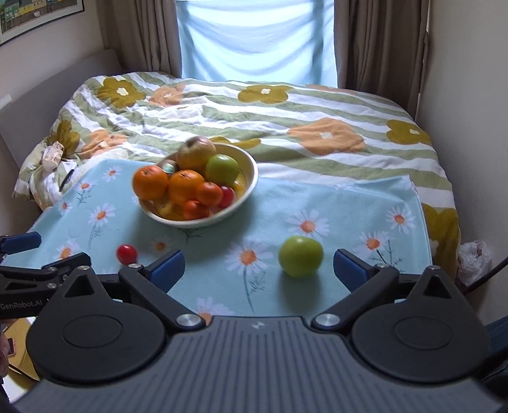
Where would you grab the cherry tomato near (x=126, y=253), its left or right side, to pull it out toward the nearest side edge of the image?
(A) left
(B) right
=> A
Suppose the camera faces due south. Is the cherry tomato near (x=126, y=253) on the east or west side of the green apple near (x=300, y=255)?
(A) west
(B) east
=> B
